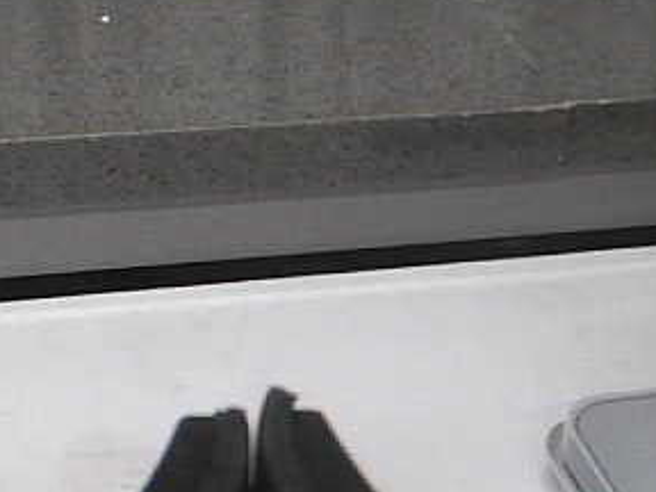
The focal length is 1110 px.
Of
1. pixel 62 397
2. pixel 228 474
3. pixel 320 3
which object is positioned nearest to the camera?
pixel 228 474

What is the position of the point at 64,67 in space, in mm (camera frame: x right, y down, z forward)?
(-144, -98, 602)

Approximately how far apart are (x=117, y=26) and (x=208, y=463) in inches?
22.70

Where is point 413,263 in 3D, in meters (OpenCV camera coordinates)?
(0.048, 0.010, 0.635)

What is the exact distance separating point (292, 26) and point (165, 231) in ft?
0.529

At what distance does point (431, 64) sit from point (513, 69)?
45mm

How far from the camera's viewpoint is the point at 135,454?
48.9 cm

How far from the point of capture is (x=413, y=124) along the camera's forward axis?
0.572 meters

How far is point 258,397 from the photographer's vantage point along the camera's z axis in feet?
1.728

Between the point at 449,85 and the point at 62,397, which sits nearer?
the point at 62,397

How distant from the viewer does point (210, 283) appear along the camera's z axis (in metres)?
0.608

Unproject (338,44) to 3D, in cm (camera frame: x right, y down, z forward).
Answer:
(0.6, -11.6, 64.3)

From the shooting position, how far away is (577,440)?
0.461 m

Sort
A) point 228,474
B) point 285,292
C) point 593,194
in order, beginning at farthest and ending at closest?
point 593,194 → point 285,292 → point 228,474

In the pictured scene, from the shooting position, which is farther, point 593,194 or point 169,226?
point 593,194

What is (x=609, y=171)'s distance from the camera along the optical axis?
627 millimetres

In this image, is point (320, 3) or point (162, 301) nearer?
point (162, 301)

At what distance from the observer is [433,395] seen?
1.756 feet

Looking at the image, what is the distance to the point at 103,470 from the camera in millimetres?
480

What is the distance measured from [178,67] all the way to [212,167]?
80 millimetres

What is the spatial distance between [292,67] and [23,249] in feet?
0.580

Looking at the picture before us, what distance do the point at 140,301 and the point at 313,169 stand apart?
0.115 metres

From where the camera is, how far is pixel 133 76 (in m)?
0.596
